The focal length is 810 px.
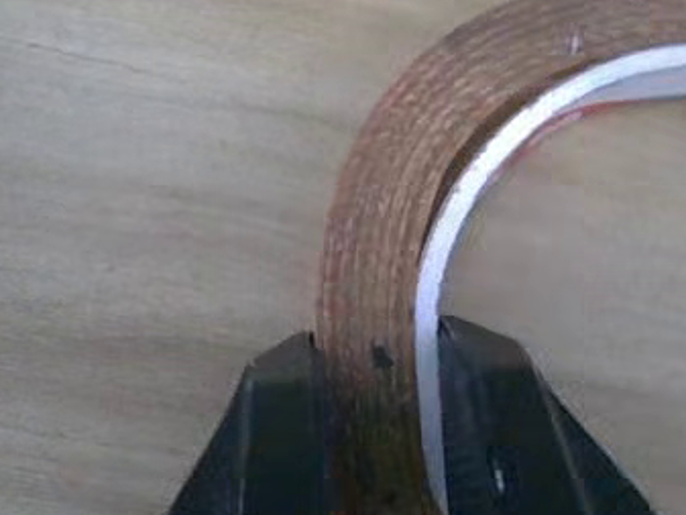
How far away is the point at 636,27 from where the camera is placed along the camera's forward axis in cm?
10.5

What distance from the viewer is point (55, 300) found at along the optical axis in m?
0.11

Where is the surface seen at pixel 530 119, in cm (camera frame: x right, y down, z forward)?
(2.3, -1.7, 10.0)

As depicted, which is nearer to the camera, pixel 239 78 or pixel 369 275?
pixel 369 275

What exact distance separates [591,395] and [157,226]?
0.06 metres

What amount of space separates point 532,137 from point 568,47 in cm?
1.2

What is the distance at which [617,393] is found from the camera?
0.11m

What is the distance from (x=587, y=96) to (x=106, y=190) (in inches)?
2.65

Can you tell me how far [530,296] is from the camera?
11.0cm

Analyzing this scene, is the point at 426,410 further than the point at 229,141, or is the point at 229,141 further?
the point at 229,141

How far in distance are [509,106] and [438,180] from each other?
0.01 m

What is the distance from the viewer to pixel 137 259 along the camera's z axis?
112mm

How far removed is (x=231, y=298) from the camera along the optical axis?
0.363 feet

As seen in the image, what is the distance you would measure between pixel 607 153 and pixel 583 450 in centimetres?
5.4

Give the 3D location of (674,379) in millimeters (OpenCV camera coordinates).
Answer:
(44, 16, 107)

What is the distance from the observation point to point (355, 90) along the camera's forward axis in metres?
0.12

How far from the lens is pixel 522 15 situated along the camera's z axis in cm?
10.7

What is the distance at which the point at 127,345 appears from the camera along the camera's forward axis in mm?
109

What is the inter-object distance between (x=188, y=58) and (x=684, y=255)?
0.253ft

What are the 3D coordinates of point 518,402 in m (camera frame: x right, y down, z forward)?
(0.017, 0.014, 0.078)
